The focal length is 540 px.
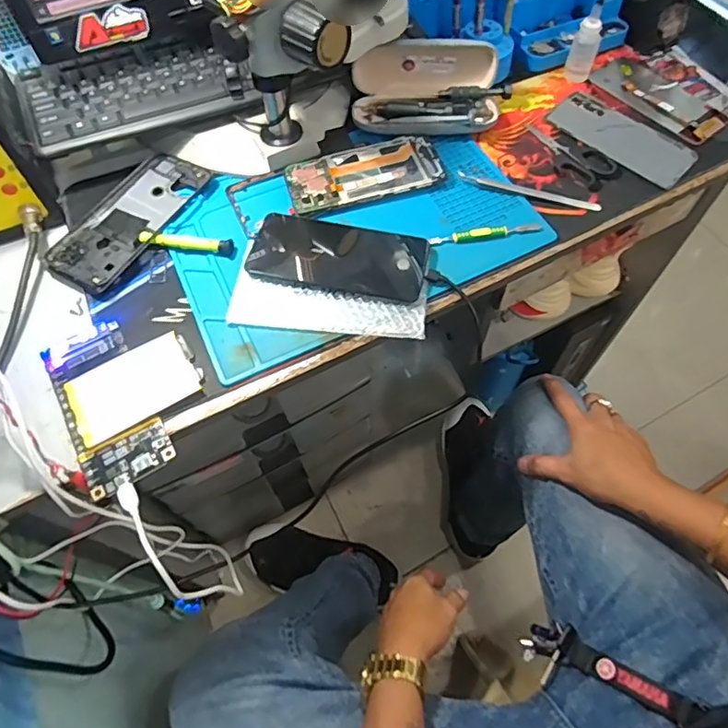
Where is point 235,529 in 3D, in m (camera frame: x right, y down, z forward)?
(-0.242, 0.305, 1.095)

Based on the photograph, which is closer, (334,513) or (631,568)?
(631,568)

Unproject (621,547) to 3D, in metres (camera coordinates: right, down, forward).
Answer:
(0.245, 0.171, 0.534)

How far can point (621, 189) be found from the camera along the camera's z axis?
1.749 ft

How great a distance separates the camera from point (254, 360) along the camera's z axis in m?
0.461

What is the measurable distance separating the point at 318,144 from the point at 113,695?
589 mm

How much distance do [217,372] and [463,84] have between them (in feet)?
1.373

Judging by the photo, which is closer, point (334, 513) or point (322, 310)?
point (322, 310)

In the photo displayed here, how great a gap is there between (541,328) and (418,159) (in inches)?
15.29

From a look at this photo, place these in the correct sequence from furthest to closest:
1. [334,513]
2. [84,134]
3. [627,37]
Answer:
1. [334,513]
2. [627,37]
3. [84,134]

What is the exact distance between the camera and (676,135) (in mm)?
562

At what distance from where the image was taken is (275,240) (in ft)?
2.173

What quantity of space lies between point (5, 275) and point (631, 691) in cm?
65.5

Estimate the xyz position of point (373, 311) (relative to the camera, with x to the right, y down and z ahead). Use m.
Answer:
(0.009, -0.049, 0.474)

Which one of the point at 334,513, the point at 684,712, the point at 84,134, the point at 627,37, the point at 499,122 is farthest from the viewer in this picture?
the point at 334,513

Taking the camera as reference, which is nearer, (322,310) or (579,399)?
(322,310)

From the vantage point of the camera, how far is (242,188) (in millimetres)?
543

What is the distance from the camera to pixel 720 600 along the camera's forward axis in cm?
51.0

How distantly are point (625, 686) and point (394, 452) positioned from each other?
0.698m

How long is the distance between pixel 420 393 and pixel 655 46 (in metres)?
0.798

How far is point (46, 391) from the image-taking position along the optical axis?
45.9 centimetres

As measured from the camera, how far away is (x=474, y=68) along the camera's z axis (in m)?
0.564

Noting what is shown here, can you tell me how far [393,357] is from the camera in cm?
121.5
